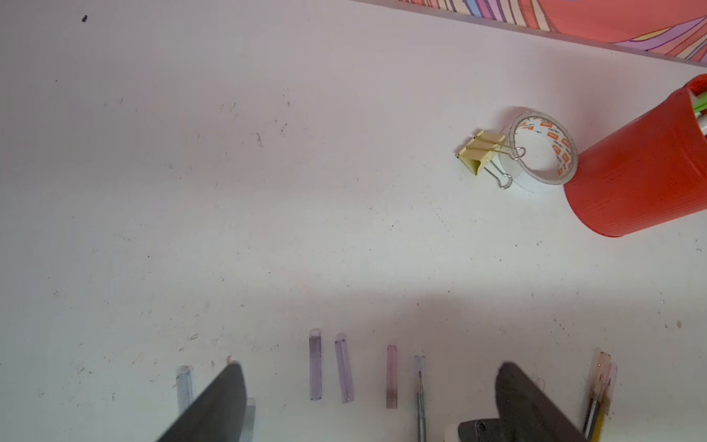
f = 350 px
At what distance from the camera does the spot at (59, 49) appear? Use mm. Maybe 358 mm.
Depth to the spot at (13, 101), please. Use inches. Depth: 13.3 in.
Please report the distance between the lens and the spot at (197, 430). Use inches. 3.0 in or so.
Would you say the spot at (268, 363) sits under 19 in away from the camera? Yep
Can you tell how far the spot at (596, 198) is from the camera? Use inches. It's 14.9 in away.
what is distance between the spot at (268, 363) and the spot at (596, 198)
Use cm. That's roughly 37.7 cm.
